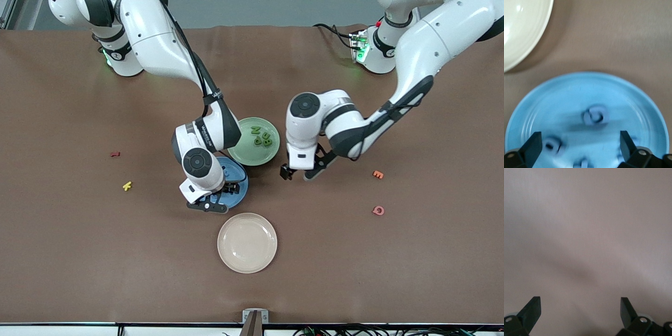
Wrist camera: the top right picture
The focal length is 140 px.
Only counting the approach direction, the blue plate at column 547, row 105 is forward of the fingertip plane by 1.3 centimetres.
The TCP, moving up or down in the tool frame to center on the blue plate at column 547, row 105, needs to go 3.2 centimetres up.
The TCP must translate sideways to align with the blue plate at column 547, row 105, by 4.3 centimetres to the left.
